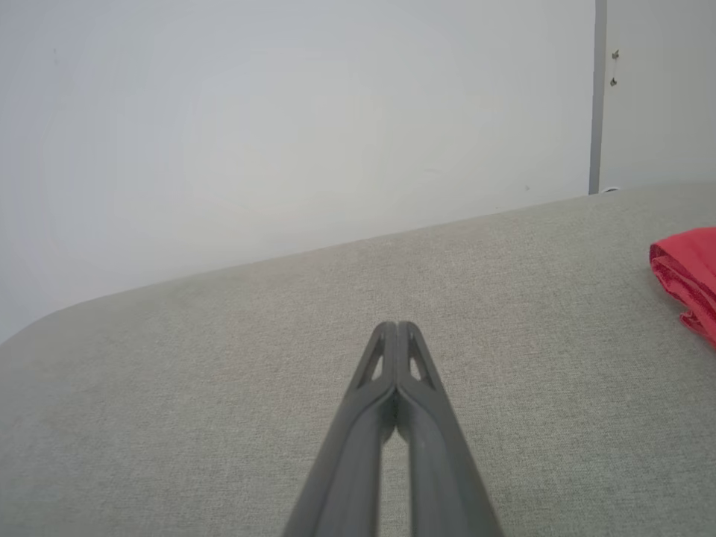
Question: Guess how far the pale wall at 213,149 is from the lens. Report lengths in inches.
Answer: 25.3 inches

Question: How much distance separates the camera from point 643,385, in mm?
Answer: 205 millimeters

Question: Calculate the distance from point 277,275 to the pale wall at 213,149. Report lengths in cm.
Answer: 30.8 centimeters

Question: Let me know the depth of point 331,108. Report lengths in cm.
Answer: 58.4 centimeters

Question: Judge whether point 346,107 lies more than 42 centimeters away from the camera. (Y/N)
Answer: Y

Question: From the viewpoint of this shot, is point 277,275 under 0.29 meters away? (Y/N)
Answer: N

